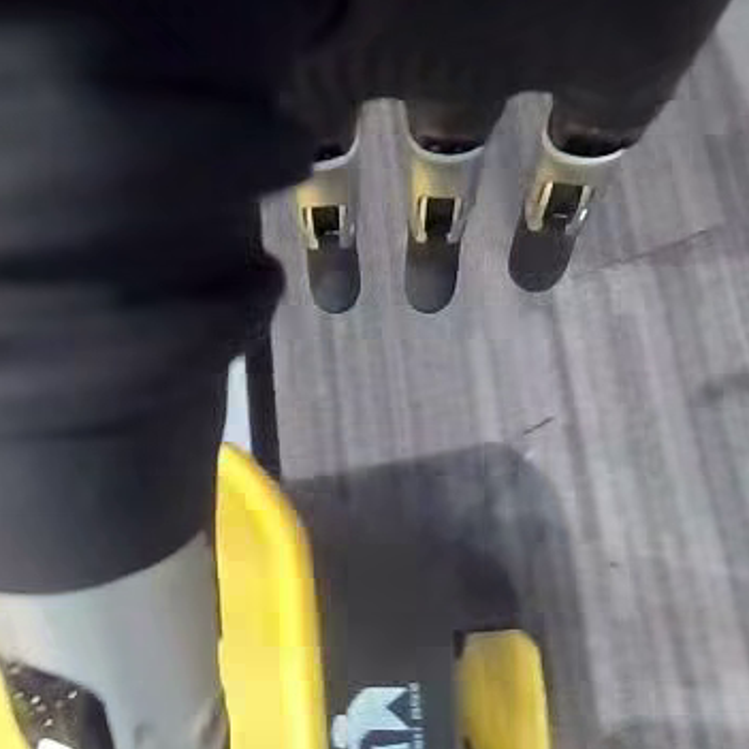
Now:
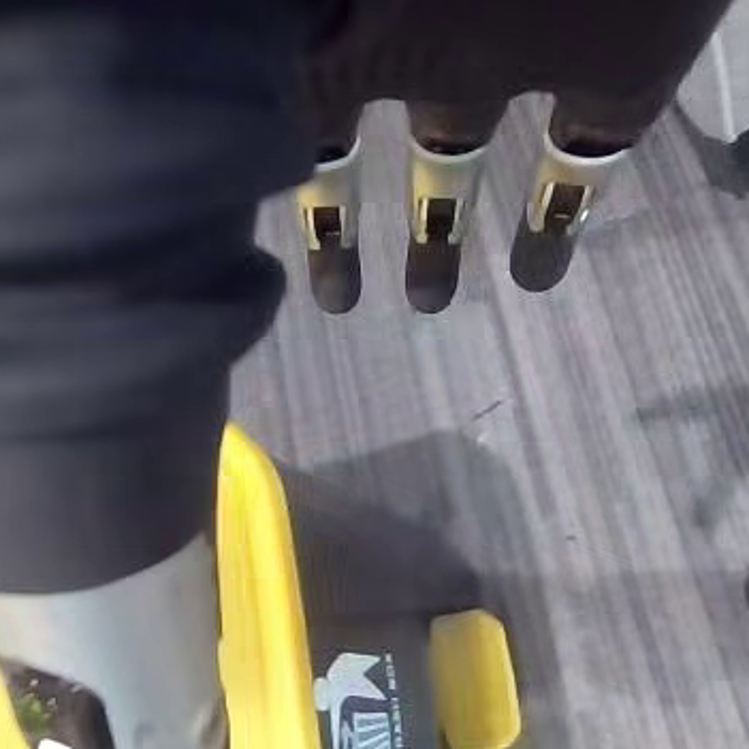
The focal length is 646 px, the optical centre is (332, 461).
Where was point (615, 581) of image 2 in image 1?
[659, 612]
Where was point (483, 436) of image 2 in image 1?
[531, 452]
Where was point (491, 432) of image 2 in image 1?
[539, 448]
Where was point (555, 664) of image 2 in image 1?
[589, 690]
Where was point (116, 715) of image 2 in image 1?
on the gripper
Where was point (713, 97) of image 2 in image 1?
out of view
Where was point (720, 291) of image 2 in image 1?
out of view
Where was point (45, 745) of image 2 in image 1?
on the gripper
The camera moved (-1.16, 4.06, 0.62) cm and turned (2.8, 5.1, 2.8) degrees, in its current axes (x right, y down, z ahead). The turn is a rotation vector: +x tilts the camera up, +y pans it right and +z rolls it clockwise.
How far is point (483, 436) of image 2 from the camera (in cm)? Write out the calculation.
In image 1: (531, 452)
Lens distortion: small
Corrected for the turn = (531, 452) rotated by (-2.8, -5.1, -2.8) degrees = (470, 475)
Disparity in y = 475 - 436 = 39 px
Pixels from centre = 475 - 461 = 14 px
Depth = (focal length · move down - pixels from centre · move ahead) / disparity = (646 · 4.06 - 14 · 0.62) / 39 = (2622.76 - 8.68) / 39 = 2614.08 / 39 = 67.0 cm
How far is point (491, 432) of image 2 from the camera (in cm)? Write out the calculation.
In image 1: (539, 448)
Lens distortion: small
Corrected for the turn = (539, 448) rotated by (-2.8, -5.1, -2.8) degrees = (477, 471)
Disparity in y = 471 - 432 = 39 px
Pixels from centre = 471 - 461 = 10 px
Depth = (focal length · move down - pixels from centre · move ahead) / disparity = (646 · 4.06 - 10 · 0.62) / 39 = (2622.76 - 6.2) / 39 = 2616.56 / 39 = 67.1 cm
